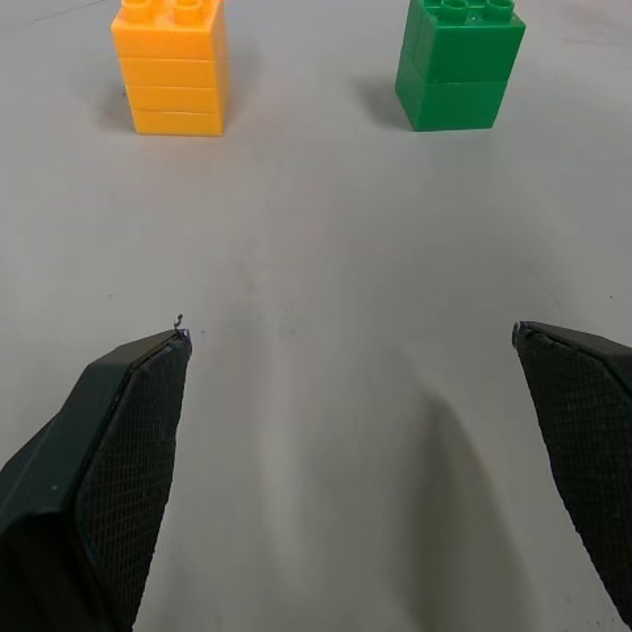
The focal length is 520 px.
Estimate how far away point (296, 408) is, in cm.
12.7
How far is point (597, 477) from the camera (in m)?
0.07
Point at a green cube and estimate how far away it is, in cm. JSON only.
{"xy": [435, 105], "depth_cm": 20.0}
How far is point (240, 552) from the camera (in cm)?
10.5
